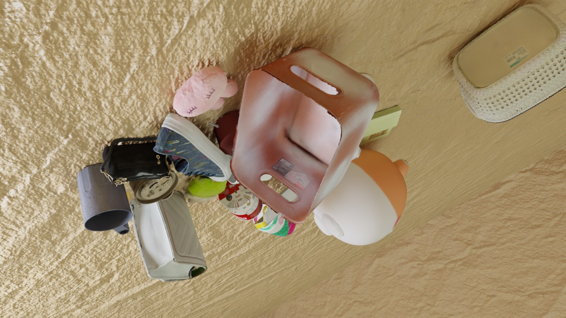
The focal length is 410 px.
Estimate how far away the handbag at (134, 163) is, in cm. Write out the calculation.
Endpoints: (100, 169), (169, 169)
True size ≈ 12.6 cm
Apparent size = 169 - 100 = 69 px
Distance = focal length × true size / apparent size = 410 × 12.6 / 69 = 74.9 cm
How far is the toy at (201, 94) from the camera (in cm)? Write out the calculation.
Endpoints: (179, 114), (225, 72)
True size ≈ 10.4 cm
Apparent size = √((225 - 179)² + (114 - 72)²) = 62 px
Distance = focal length × true size / apparent size = 410 × 10.4 / 62 = 68.8 cm
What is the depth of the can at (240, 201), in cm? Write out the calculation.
Endpoints: (226, 184), (259, 213)
True size ≈ 11.3 cm
Apparent size = √((259 - 226)² + (213 - 184)²) = 44 px
Distance = focal length × true size / apparent size = 410 × 11.3 / 44 = 105.3 cm
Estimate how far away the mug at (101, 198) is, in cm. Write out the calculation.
Endpoints: (98, 163), (108, 230)
True size ≈ 13.1 cm
Apparent size = √((108 - 98)² + (230 - 163)²) = 68 px
Distance = focal length × true size / apparent size = 410 × 13.1 / 68 = 79.0 cm
